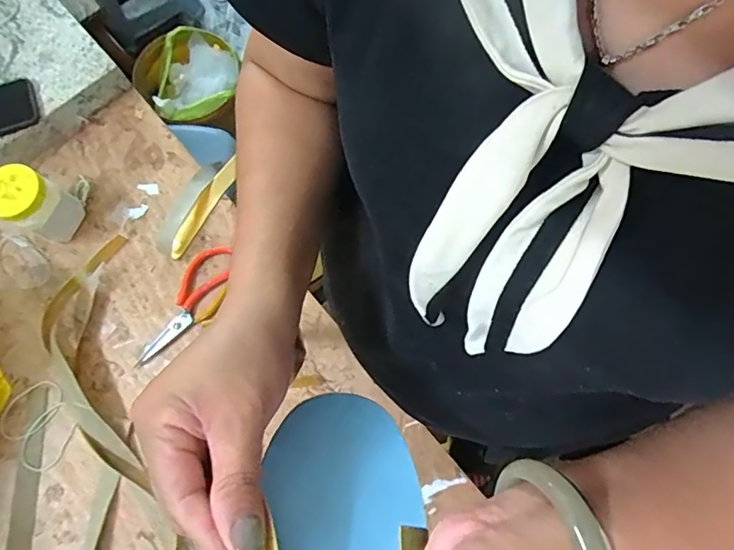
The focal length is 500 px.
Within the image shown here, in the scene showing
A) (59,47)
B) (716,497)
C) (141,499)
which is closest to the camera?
(716,497)

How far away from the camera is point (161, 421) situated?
9.20 inches

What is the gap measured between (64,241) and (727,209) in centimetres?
77.4

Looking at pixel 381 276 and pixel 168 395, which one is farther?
pixel 381 276

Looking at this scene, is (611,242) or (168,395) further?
(168,395)

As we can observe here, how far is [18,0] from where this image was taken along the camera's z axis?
74.9 centimetres

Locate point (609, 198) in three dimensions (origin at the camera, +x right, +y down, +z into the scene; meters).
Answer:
(0.081, -0.026, 0.168)

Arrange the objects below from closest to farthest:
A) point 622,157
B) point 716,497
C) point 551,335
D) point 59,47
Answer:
point 622,157
point 551,335
point 716,497
point 59,47

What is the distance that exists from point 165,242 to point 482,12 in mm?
617

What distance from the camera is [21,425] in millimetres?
655

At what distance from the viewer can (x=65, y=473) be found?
648 mm

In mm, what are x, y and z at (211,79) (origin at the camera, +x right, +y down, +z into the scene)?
(-397, -499, 1252)

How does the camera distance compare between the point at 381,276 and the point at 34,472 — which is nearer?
the point at 381,276

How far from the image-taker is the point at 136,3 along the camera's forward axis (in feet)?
5.616

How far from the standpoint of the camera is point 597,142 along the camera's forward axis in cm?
15.9

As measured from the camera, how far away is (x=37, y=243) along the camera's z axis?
2.330 ft

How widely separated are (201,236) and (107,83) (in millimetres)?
277

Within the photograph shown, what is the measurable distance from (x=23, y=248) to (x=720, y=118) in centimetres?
81.1

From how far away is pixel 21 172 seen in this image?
625 mm

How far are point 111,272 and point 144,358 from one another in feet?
0.426

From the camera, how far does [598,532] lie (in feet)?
0.730

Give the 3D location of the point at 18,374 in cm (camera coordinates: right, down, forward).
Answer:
(-45.8, 12.8, 67.0)

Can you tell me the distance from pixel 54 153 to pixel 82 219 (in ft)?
0.378
